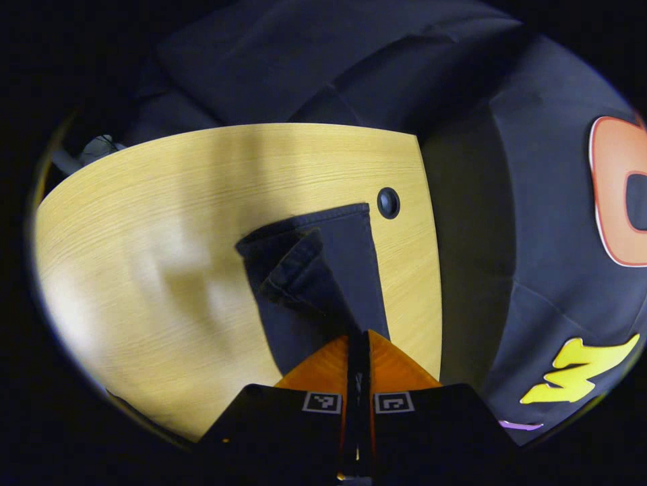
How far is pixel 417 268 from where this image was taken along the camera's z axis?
41.4 cm

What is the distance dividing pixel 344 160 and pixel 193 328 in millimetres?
317

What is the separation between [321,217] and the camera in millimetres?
270

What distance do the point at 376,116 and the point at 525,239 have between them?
509 millimetres

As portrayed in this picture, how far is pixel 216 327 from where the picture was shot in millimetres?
205

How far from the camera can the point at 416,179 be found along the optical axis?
0.399 meters

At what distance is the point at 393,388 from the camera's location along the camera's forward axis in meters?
0.071

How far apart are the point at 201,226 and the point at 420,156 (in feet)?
1.456

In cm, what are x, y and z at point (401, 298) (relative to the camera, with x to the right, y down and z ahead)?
(14.8, 12.2, 38.6)

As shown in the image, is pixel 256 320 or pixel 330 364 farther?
pixel 256 320

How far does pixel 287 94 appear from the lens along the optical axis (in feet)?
1.527

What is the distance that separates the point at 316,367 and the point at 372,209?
0.282m

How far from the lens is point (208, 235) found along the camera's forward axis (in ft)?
0.675

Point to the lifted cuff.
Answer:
[294, 266]

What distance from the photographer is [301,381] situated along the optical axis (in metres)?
0.083

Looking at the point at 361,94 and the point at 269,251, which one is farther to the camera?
the point at 361,94

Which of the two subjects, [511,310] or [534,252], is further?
[511,310]

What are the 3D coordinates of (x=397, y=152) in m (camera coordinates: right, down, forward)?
(0.135, -0.201, 0.366)
